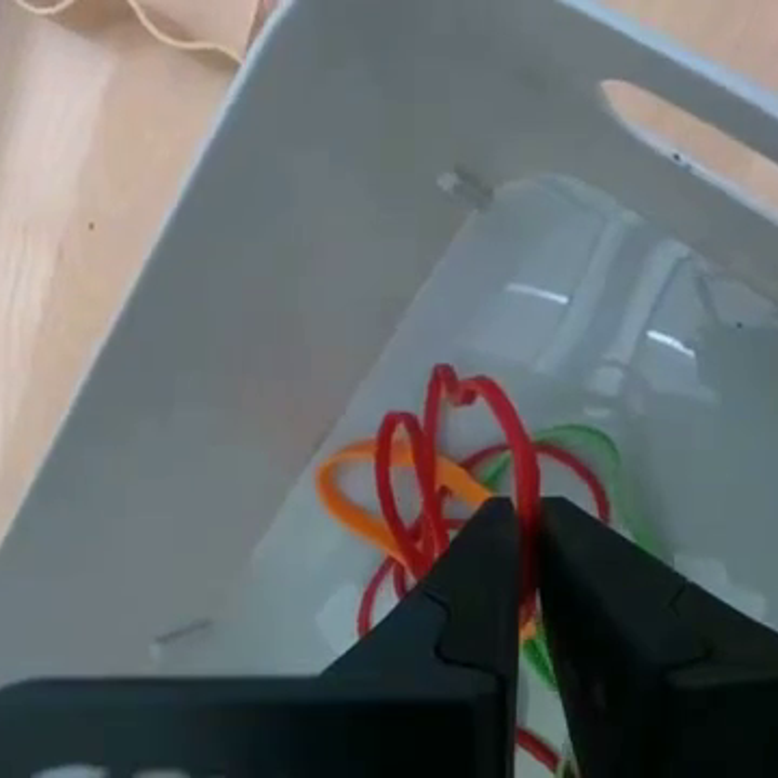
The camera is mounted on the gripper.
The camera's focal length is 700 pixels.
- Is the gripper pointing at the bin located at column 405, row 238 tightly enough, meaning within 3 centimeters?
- Nope
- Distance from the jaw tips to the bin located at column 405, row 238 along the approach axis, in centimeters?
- 6 centimeters
